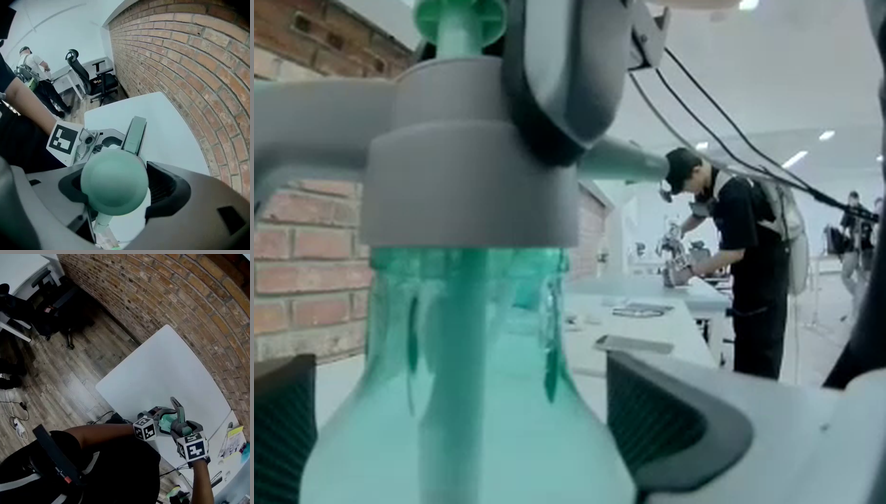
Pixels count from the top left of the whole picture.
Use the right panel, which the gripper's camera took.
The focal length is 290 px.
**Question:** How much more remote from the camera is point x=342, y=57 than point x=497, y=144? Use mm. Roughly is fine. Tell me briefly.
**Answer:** 294 millimetres farther.

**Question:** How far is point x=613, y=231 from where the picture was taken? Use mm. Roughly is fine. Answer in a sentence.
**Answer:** I'd estimate 3124 millimetres.

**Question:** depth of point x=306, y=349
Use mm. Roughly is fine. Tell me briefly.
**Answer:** Close to 326 millimetres.

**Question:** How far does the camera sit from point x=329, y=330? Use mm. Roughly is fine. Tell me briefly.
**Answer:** 370 millimetres from the camera.

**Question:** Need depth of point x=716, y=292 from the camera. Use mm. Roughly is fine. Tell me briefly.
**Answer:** Somewhere near 1464 millimetres.

